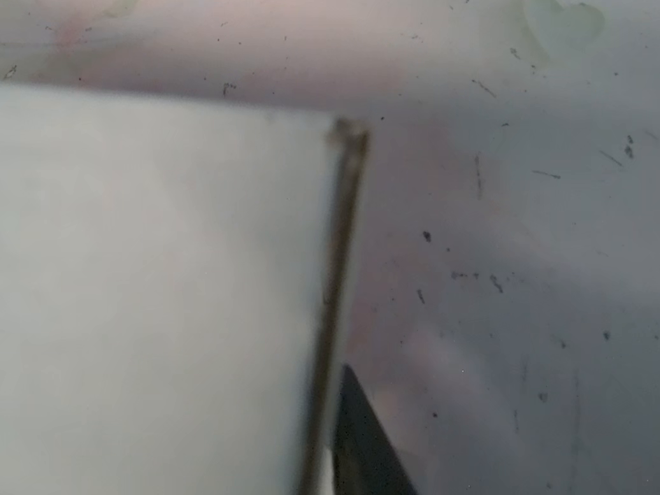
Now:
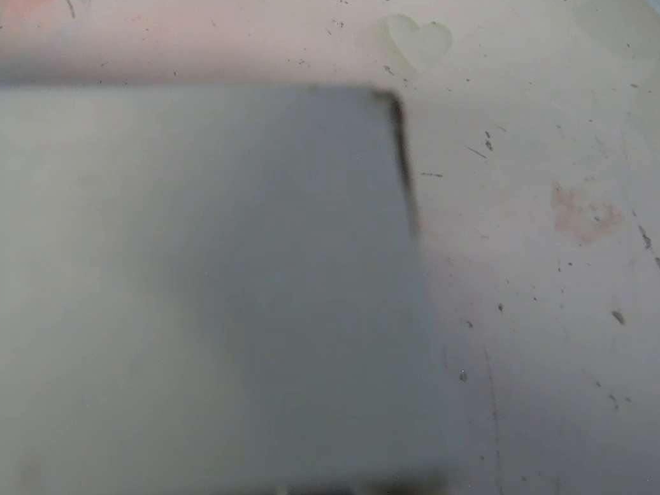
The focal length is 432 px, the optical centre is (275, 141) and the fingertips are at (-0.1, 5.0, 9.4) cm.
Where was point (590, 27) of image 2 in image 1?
out of view
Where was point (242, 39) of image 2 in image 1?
[356, 9]
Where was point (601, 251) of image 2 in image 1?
out of view
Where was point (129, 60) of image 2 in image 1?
[245, 21]
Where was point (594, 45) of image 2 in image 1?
out of view
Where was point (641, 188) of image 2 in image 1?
out of view
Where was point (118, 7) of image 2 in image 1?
out of view
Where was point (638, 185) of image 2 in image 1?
out of view
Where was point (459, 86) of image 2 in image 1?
[602, 79]
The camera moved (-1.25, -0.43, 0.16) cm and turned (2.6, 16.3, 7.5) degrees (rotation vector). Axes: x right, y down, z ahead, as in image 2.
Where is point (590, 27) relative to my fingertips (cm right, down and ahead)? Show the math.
Same point in image 1: out of view, so can't triangulate
Depth ≈ 23.7 cm
Right of the camera ≈ 17.3 cm
Down from the camera ≈ -5.9 cm
Offset = (right, down, depth) - fingertips = (17.3, -5.9, 23.7) - (-0.1, 5.0, 9.4) = (17.4, -10.9, 14.3) cm
Is that point where the fingertips would close? no
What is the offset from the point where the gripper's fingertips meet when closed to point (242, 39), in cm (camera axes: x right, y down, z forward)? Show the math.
Same point in image 1: (356, 9)
Lens distortion: small
Without the rotation = (356, 9) rotated by (-2.6, -16.3, -7.5) degrees = (216, 30)
Parallax in x = 216 - 242 = -26 px
Pixels from centre = 216 - 275 = -59 px
Depth = (focal length × move right - pixels from centre × move ahead) / parallax = (432 × (-1.25) - (-59) × 0.16) / (-26) = (-540 - (-9.44)) / (-26) = -530.56 / (-26) = 20.4 cm
Right of the camera ≈ -1.6 cm
Down from the camera ≈ -4.5 cm
Offset = (right, down, depth) - fingertips = (-1.6, -4.5, 20.4) - (-0.1, 5.0, 9.4) = (-1.5, -9.5, 11.0) cm
Is that point where the fingertips would close? no
